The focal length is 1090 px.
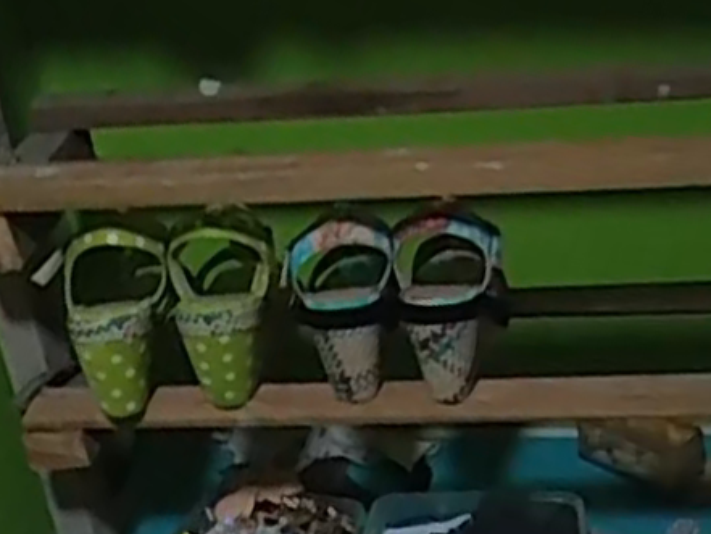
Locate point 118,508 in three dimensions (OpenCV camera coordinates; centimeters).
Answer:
(-24.5, 25.0, 113.9)

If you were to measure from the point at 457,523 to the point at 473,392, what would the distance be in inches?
9.14

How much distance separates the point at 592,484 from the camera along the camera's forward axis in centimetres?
110.6

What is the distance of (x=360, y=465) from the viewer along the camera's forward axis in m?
1.189

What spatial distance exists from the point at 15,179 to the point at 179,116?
0.203m

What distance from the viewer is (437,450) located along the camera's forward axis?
118.1 centimetres

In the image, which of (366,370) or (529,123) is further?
(529,123)

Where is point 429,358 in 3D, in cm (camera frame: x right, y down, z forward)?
(5.6, 6.9, 81.7)

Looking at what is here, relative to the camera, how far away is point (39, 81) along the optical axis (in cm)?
109.3

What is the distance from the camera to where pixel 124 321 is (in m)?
0.821

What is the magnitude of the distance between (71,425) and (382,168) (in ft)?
1.125

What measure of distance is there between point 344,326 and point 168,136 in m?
0.269

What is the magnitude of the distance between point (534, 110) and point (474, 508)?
1.239ft

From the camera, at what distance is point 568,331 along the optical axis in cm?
102.6

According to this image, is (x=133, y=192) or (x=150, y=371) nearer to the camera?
(x=133, y=192)

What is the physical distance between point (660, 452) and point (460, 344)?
389 mm

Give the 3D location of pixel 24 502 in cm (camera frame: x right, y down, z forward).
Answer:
(-29.7, 21.2, 99.7)

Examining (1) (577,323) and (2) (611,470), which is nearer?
(1) (577,323)

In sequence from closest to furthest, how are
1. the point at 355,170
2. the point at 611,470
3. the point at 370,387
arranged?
1. the point at 355,170
2. the point at 370,387
3. the point at 611,470

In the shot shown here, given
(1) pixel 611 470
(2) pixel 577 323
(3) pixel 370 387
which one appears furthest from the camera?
(1) pixel 611 470

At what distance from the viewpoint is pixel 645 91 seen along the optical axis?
2.855ft

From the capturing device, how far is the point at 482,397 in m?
0.830

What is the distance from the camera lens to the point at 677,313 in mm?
989
